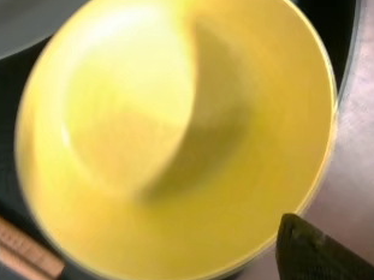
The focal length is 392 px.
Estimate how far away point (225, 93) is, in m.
0.186
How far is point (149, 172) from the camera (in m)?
0.187
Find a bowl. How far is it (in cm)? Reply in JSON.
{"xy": [173, 122], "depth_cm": 18.5}
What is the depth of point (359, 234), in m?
0.241
